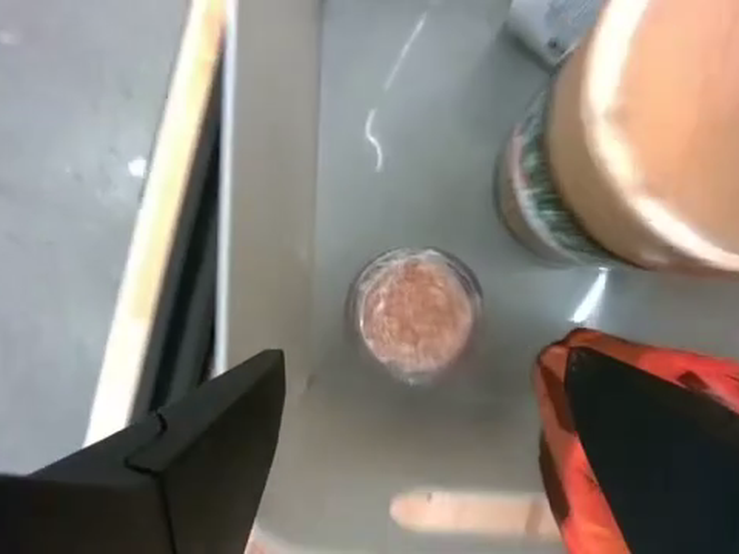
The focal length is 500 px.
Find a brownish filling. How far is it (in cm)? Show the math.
Pixel: (414, 313)
Opposite edges: (361, 316), (473, 316)
Size in pixels = 473 - 361 = 112 px
Physical size ≈ 4.2 cm
Depth = focal length × physical size / size in pixels = 500 × 4.2 / 112 = 18.8 cm
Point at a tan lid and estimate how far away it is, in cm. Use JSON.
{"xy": [699, 139], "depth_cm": 7.4}
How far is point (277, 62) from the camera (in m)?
0.136
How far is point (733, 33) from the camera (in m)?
0.072
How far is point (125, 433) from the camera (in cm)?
6.8
